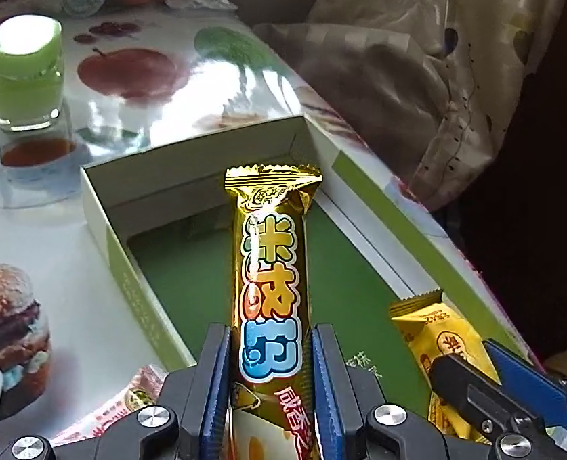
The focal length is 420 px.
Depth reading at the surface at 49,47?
8.1 inches from the camera.

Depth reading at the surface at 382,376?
7.8 inches from the camera.

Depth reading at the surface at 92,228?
7.7 inches from the camera.

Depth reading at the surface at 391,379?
7.8 inches from the camera.

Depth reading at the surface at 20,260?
7.1 inches from the camera.

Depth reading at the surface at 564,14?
21.3 inches from the camera.

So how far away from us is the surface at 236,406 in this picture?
About 4.0 inches.

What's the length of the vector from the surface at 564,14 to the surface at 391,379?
Around 28.6 inches.

